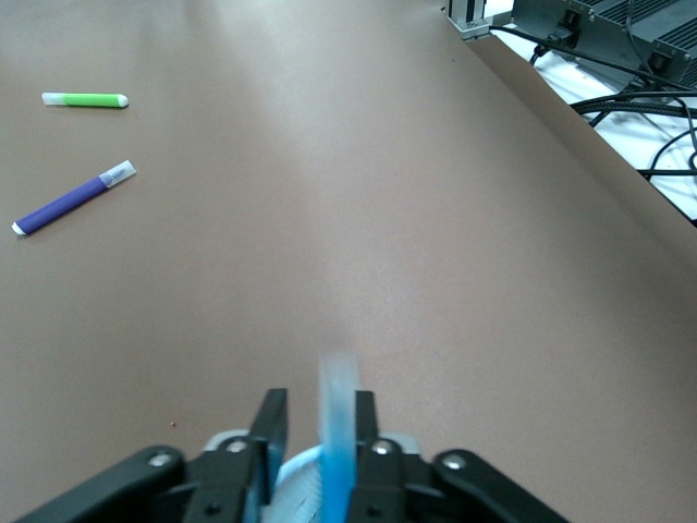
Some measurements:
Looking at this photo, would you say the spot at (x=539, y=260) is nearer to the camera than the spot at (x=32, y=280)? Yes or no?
Yes.
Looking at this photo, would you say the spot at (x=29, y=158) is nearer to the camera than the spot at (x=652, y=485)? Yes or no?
No.
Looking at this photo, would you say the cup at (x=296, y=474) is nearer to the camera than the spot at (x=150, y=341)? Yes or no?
Yes.
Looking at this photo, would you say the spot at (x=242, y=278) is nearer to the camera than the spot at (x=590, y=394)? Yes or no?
No.
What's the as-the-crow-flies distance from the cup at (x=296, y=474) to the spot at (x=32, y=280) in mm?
321 millimetres.
